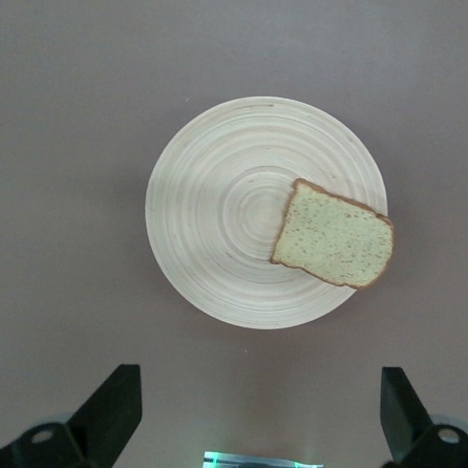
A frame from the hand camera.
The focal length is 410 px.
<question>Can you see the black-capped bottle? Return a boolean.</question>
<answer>false</answer>
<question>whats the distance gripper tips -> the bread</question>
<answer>35.4 centimeters</answer>
